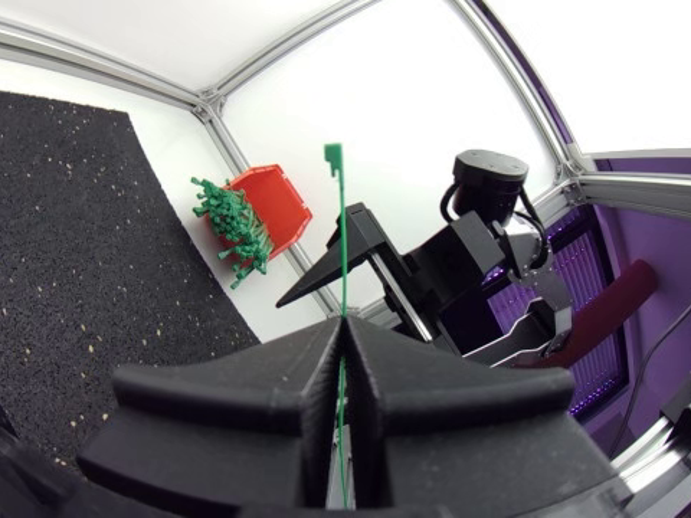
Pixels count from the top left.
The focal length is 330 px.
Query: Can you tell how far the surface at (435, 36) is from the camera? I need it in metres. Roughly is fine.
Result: 0.68 m
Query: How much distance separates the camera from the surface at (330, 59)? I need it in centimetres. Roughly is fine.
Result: 72 cm
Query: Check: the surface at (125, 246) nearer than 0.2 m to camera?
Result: no
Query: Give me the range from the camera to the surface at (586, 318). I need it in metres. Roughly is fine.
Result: 2.03 m
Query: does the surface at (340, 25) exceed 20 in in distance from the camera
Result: yes
